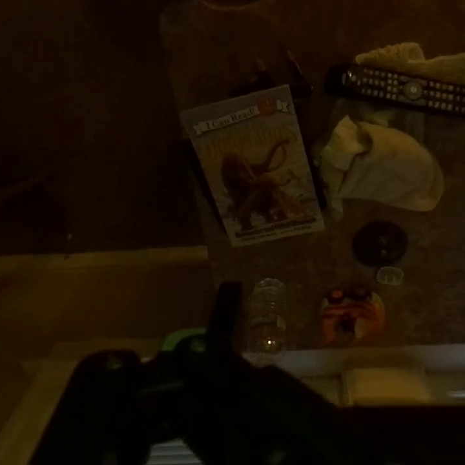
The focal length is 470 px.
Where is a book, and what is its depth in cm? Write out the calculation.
Pixel: (255, 161)
Edge pixels: (233, 98), (270, 240)
Size in pixels = √((270 − 233)² + (240 − 98)²) = 147 px
Actual size ≈ 22.6 cm
Depth = focal length × actual size ÷ size in pixels = 470 × 22.6 ÷ 147 = 72.3 cm
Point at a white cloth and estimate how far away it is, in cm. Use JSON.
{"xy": [391, 171], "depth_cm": 68.8}
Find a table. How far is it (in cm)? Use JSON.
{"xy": [449, 258], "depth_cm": 82.8}
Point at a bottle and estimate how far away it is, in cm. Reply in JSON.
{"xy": [268, 316], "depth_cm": 75.9}
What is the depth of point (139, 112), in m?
1.261
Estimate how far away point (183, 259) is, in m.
1.434
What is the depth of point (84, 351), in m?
1.161
